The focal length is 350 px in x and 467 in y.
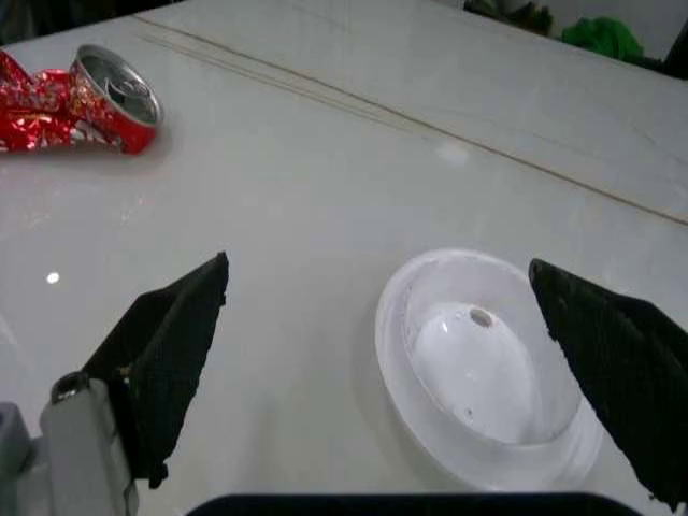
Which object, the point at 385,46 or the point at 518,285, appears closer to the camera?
the point at 518,285

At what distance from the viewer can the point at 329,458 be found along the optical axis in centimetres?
14.1

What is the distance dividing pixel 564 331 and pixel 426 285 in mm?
97

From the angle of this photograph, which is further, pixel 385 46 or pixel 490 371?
pixel 385 46

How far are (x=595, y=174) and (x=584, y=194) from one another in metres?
0.034

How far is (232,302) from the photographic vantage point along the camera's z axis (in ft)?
0.595

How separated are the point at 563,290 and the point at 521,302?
10.3 centimetres

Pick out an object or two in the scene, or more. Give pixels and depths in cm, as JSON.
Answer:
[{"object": "white round lid", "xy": [484, 372], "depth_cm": 17.1}, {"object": "crushed red can", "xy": [81, 108], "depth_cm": 22.2}]

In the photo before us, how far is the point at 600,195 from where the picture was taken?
0.902 feet

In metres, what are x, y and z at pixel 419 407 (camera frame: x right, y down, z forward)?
(0.035, 0.049, 0.156)

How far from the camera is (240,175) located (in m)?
0.246

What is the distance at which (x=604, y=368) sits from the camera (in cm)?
8.7

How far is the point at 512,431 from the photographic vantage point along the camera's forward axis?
6.07 inches

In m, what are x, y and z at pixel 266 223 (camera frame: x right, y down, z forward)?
(-0.047, -0.018, 0.220)

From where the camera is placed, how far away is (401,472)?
0.141 meters

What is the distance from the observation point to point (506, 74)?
410 mm

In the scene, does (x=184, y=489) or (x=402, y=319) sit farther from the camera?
(x=402, y=319)

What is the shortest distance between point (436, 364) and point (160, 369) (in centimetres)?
12.8
